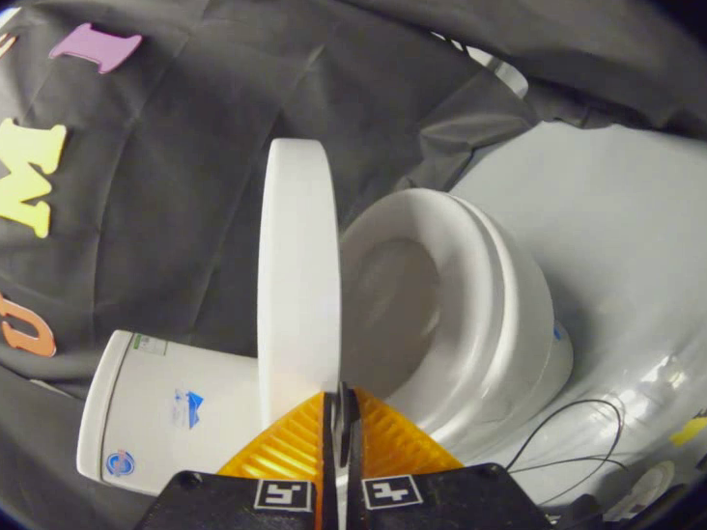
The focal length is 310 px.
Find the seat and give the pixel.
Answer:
[458, 304]

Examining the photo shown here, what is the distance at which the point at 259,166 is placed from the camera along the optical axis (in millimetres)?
862

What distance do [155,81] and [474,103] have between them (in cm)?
96.7

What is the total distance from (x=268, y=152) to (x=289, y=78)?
0.884 feet

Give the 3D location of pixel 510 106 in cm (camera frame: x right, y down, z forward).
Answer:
(49.7, -56.4, 75.3)

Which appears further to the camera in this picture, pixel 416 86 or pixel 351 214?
pixel 351 214

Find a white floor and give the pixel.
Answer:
(656, 237)

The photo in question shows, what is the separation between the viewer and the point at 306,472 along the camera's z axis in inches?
2.93

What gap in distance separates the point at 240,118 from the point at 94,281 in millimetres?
782

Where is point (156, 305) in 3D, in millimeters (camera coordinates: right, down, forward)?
(-690, 163, 931)

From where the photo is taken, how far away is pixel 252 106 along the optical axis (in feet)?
2.475

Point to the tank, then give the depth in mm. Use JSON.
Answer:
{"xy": [162, 401], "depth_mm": 398}

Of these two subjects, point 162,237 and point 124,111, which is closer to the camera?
point 124,111

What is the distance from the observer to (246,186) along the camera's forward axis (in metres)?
0.880

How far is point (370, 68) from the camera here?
73.1 cm

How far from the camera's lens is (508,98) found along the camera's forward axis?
2.450ft

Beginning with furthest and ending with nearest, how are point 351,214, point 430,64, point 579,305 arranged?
point 351,214 > point 430,64 > point 579,305

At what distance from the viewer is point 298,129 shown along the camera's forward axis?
836 millimetres

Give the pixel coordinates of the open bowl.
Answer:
(395,304)

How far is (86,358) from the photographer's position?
0.842 metres

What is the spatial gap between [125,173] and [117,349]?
1.986 feet
